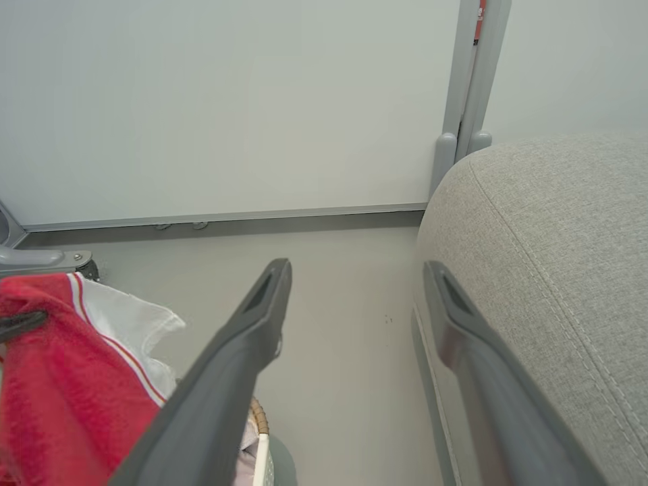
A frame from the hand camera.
Operator: Tell me how far into the scene the point at 167,147 sits, measured from the camera.
Robot: 644 millimeters
Operator: Depth comparison between the point at 354,283 and the point at 464,163: which is farther?
Robot: the point at 354,283
Operator: How far apart, point to point, are the point at 464,163 and the point at 487,418?
Robot: 369 millimeters
